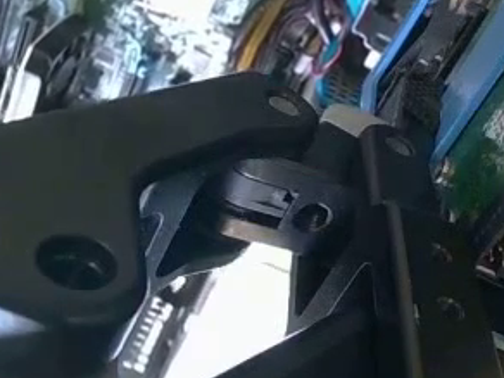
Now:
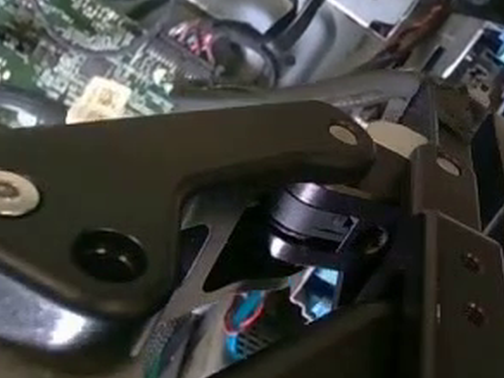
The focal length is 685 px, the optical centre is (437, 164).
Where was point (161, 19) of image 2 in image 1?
out of view
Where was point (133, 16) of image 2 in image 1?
out of view
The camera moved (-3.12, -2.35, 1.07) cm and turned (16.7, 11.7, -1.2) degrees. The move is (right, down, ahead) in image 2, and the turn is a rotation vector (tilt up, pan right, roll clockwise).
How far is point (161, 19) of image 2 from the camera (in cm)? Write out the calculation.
In image 1: out of view, so can't triangulate
Depth: about 31.8 cm
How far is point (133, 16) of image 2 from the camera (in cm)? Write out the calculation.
In image 1: out of view, so can't triangulate
Depth: about 31.9 cm
